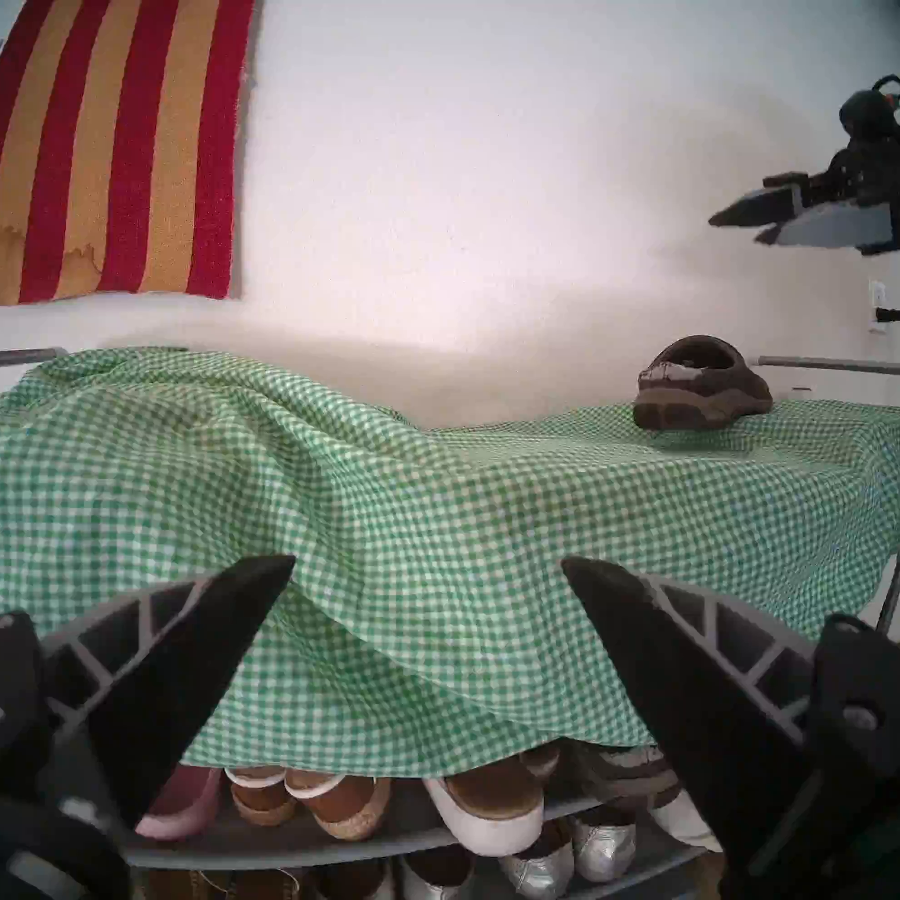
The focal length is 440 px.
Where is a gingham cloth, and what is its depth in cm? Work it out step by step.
Position in the image: (426, 645)
Endpoints: (370, 774), (398, 414)
Size in the image = sqrt((398 - 370)^2 + (774 - 414)^2) = 361 px
Real size: about 18.0 cm
Distance = focal length * real size / size in the image = 440 * 18.0 / 361 = 21.9 cm
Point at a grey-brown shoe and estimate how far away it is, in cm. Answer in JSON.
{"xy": [696, 385], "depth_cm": 34.9}
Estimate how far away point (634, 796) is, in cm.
26.6
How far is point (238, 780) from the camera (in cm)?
27.6
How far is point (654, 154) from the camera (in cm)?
54.9
